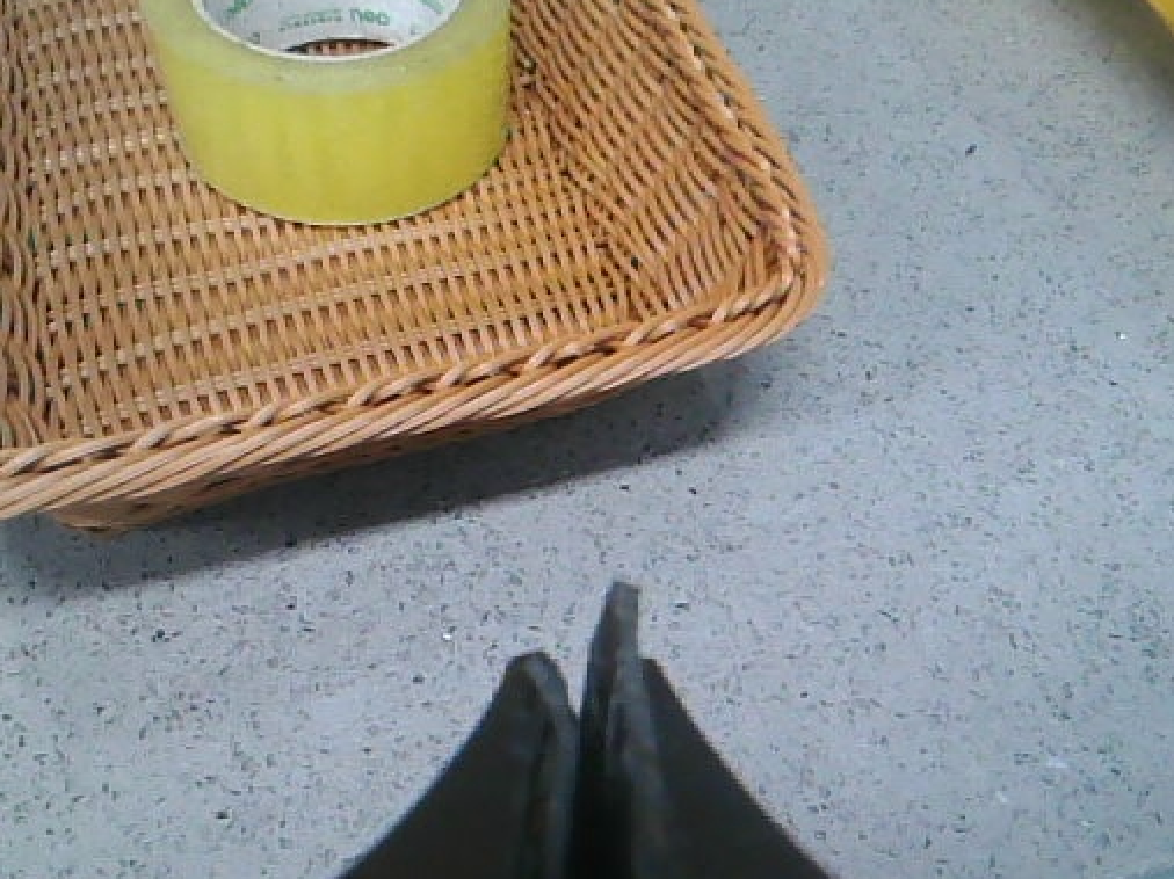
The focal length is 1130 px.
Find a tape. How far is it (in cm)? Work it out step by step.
Position in the image: (379, 135)
Opposite edges: (170, 98), (506, 98)
Apparent size = 506 − 170 = 336 px
Actual size ≈ 10.1 cm
Depth = focal length × actual size ÷ apparent size = 1130 × 10.1 ÷ 336 = 34.0 cm
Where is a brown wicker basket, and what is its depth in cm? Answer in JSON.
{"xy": [96, 344], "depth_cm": 33.5}
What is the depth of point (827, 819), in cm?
28.0
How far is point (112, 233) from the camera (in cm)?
35.9
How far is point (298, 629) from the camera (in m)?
0.30
